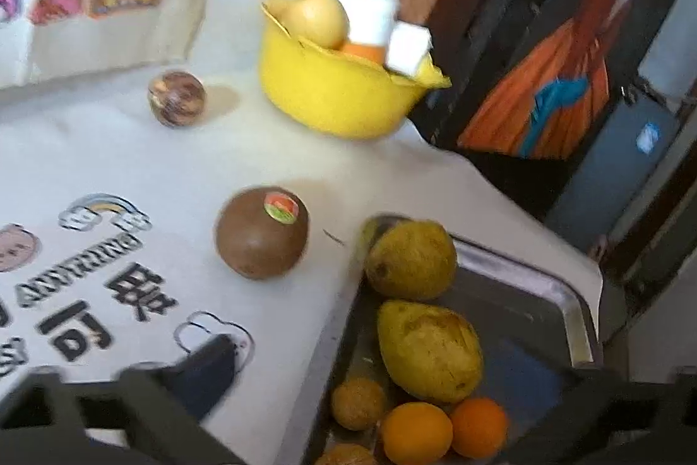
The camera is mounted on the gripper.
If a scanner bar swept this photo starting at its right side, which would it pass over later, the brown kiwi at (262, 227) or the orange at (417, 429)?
The brown kiwi
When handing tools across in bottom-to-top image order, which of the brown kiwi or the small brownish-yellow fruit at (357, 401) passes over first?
The small brownish-yellow fruit
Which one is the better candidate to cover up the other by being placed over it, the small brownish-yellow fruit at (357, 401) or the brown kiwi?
The brown kiwi
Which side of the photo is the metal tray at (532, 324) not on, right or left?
Left
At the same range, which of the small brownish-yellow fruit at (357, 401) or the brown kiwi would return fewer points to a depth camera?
The small brownish-yellow fruit
